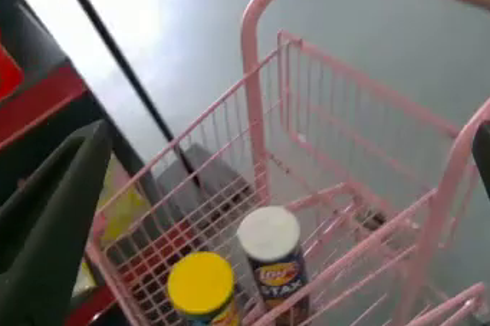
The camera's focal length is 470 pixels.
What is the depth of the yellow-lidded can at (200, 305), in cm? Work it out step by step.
Actual size ≈ 6.0 cm
Endpoints: (181, 315), (234, 289)
Size in the image = √((234 - 181)² + (315 - 289)²) = 59 px
Depth = focal length · actual size / size in the image = 470 · 6.0 / 59 = 47.8 cm
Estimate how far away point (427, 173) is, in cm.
133.3
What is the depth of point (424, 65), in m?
1.584
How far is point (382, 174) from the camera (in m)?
1.357
